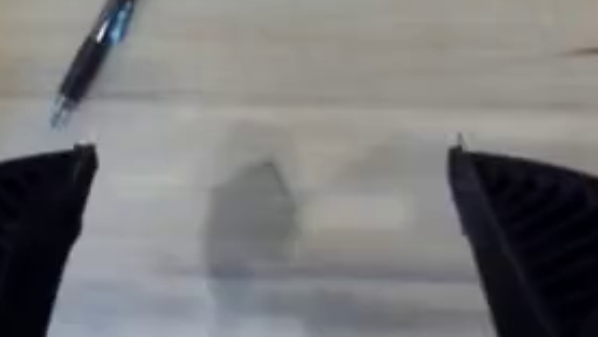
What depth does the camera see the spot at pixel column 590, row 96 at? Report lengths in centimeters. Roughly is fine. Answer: About 41 cm.
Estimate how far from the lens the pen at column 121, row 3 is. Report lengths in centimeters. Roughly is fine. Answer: About 41 cm.
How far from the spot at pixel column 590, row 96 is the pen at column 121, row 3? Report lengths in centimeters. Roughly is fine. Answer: About 25 cm.
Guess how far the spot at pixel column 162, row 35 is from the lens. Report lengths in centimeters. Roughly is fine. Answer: About 42 cm.
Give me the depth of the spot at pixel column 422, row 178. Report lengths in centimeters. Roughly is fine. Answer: About 41 cm.
